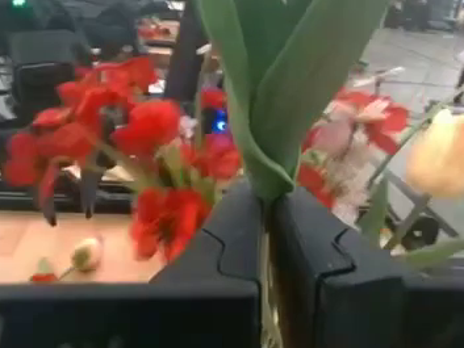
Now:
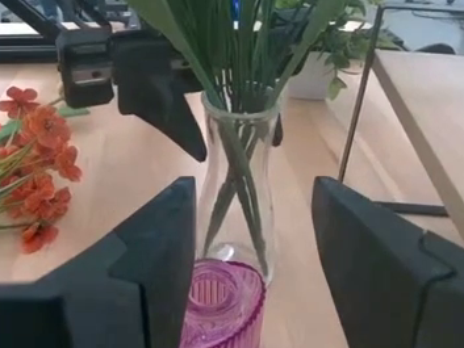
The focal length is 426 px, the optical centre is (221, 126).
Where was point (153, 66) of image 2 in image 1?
hidden
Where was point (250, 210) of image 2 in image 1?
out of view
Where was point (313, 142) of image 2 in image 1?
hidden
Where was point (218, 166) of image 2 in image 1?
out of view
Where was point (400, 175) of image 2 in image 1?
out of view
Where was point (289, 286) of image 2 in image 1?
out of view
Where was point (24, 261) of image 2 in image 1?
out of view
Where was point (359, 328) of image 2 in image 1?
on the gripper
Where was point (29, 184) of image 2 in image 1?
out of view
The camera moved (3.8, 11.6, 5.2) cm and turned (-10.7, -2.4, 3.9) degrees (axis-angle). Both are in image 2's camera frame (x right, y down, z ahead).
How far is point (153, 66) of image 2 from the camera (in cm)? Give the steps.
Same point in image 1: hidden, so can't triangulate
Depth by eye ≈ 26.5 cm
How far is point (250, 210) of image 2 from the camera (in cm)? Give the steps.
Same point in image 1: out of view, so can't triangulate
Depth by eye ≈ 25.2 cm
